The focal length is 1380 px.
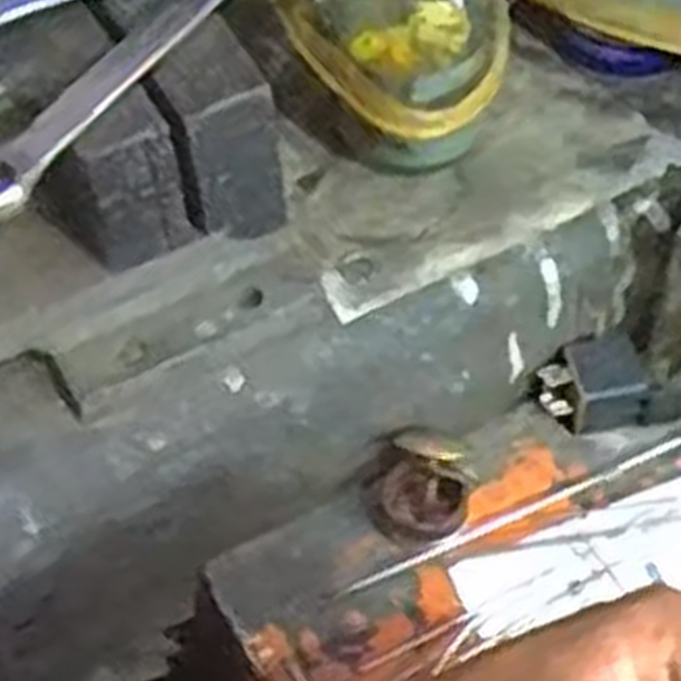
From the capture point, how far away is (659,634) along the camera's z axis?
0.354 meters

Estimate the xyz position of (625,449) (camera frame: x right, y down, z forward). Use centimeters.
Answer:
(11.7, 4.5, 56.1)

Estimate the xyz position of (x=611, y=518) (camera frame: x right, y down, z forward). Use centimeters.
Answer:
(10.6, 6.9, 53.3)

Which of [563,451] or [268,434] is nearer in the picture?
[268,434]

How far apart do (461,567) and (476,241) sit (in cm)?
12.6

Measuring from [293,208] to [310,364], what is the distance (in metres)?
0.071

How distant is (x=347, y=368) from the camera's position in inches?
20.33

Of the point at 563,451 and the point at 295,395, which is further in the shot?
the point at 563,451

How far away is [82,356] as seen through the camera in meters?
0.497

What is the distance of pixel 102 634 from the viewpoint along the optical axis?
53.2 centimetres

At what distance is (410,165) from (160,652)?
0.222m

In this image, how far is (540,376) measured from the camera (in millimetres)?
568

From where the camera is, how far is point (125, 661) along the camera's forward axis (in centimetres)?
55.0

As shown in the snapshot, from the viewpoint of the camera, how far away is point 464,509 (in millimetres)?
534

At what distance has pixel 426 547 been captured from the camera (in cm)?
53.0

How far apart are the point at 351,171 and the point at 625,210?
0.112m

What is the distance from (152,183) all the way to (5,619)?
16.9 cm

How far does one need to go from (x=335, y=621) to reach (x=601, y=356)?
6.20 inches

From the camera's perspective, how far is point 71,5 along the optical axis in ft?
1.537

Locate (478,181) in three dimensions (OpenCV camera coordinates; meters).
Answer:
(0.056, -0.064, 0.552)
